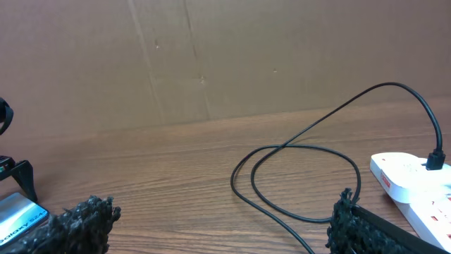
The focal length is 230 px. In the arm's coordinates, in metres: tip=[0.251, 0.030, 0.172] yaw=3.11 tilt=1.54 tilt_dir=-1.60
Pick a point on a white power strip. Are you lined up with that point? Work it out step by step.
White power strip: pixel (417, 186)
Spot straight below the gripper: below the picture
Error right in the picture: about 0.194 m
Error up in the picture: about 0.127 m
Picture right, in the arm's axes = (cos(yaw), sin(yaw)) = (cos(3.11), sin(3.11)) = (-1.000, 0.032)
Picture up, in the arm's axes = (-sin(yaw), cos(yaw)) = (-0.032, -1.000)
Move = error right * picture right + error up * picture up = 0.194 * (-1.000, 0.032) + 0.127 * (-0.032, -1.000) = (-0.198, -0.121) m
Goal = tip + move = (0.251, 0.030) + (-0.198, -0.121) = (0.053, -0.091) m
Distance to move = sqrt((-0.198)^2 + (-0.121)^2) = 0.232 m
Lined up (within 0.02 m)? 0.232 >= 0.02, so no
